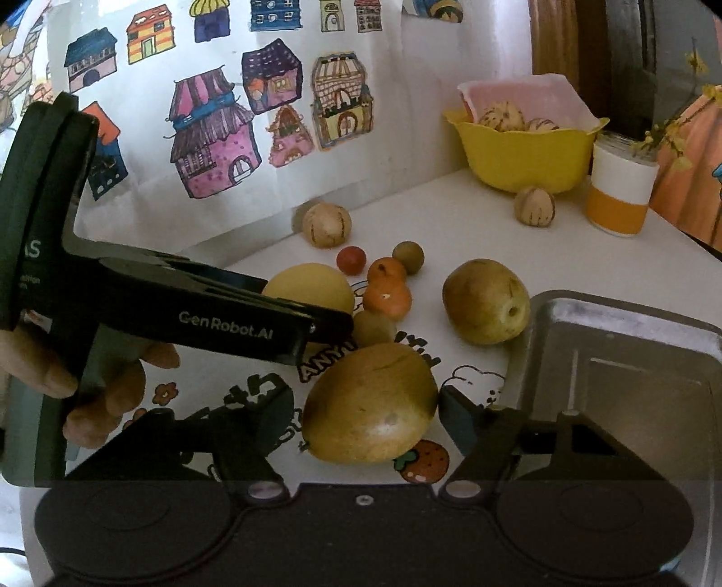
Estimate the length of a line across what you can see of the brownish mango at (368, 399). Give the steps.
Real size ≈ 4.7 cm
Edges: (367, 346), (371, 464)
Apparent size = √((371 − 367)² + (464 − 346)²) = 118 px
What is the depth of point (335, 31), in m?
0.25
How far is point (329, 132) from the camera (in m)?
0.30
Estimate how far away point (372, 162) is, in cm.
36.3
